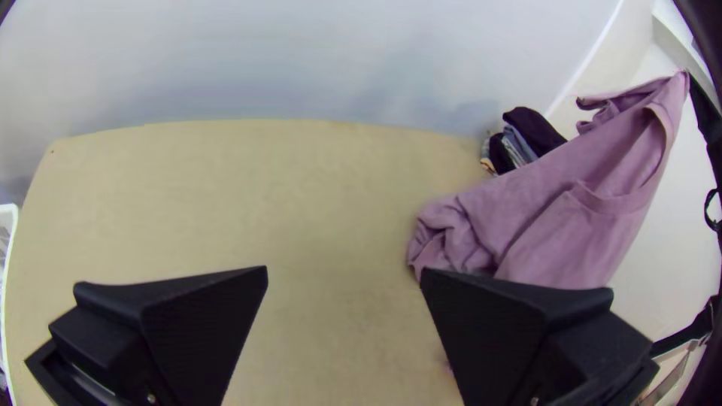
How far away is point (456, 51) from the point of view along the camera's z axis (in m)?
0.477

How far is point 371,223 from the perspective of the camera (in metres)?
0.346

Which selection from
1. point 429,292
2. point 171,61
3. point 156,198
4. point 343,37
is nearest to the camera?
point 429,292

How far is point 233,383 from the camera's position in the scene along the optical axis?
185 millimetres

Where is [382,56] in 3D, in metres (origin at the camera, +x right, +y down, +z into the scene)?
(0.080, -0.305, 0.456)

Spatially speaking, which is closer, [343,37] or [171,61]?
[171,61]

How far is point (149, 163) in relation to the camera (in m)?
0.288

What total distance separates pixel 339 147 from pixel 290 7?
0.847ft

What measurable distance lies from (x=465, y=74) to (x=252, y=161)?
0.550 meters

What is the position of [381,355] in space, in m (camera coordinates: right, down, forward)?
(0.042, 0.158, 0.245)

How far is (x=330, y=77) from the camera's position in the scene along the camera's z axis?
46.5 centimetres

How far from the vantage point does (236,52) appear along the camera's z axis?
0.358 m

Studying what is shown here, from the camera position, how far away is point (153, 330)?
0.040m

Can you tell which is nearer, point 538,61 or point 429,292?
point 429,292

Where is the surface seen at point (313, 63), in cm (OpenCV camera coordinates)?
(-5.4, -27.0, 43.0)

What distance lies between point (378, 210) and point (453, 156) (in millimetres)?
278

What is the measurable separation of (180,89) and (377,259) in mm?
439

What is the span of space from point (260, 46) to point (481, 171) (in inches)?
20.74

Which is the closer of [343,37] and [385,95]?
[343,37]

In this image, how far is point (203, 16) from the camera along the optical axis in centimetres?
27.8

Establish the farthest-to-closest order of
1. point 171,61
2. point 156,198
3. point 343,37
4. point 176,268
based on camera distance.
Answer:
point 343,37 > point 171,61 > point 156,198 > point 176,268

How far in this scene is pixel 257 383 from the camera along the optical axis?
0.193m

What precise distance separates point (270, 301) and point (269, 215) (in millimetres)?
106
